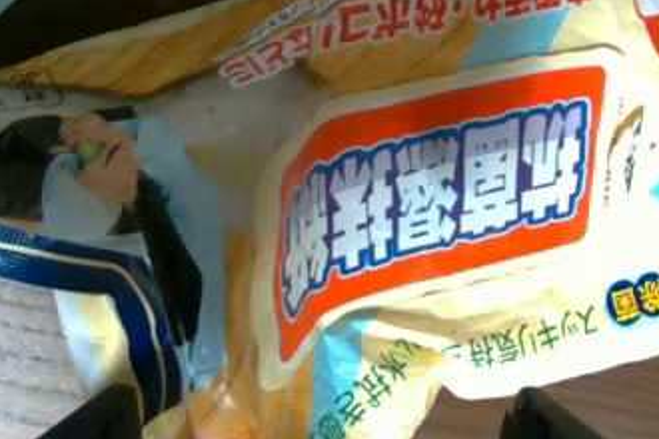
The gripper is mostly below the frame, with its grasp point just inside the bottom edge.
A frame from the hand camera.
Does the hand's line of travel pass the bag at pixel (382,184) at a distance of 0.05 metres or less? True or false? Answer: True.
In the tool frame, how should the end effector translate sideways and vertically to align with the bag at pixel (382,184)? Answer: 0.012 metres right, then 0.024 metres up.
